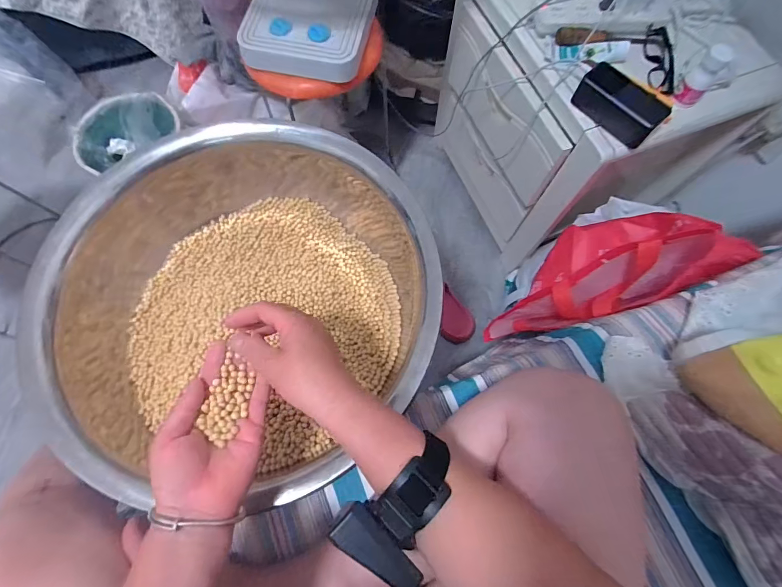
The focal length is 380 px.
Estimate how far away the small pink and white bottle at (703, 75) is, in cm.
60.6
